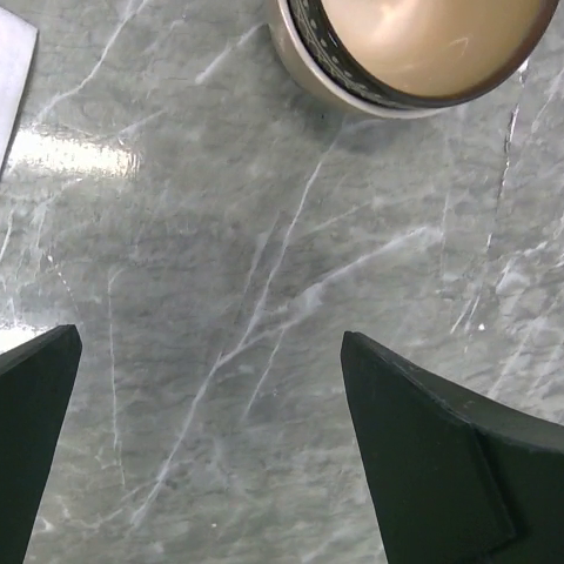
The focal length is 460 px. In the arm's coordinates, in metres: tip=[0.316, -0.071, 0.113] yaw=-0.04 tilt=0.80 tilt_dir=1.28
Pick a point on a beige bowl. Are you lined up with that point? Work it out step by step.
Beige bowl: at (295, 58)
Spot straight below the gripper: (171, 297)
Gap right in the image ≈ 0.044 m
Gap up in the image ≈ 0.106 m
Image right, in the arm's axes = (cos(yaw), sin(yaw)) = (cos(-0.04), sin(-0.04)) = (0.999, -0.040)
Image up, in the arm's axes = (-sin(yaw), cos(yaw)) = (0.040, 0.999)
Move = gap right * image right + gap up * image up = 0.044 * (0.999, -0.040) + 0.106 * (0.040, 0.999) = (0.048, 0.104) m
Target = tip + move = (0.316, -0.071) + (0.048, 0.104) = (0.364, 0.033) m
Length of the move = sqrt(0.048^2 + 0.104^2) = 0.115 m
Lined up (within 0.02 m)? 0.115 >= 0.02, so no
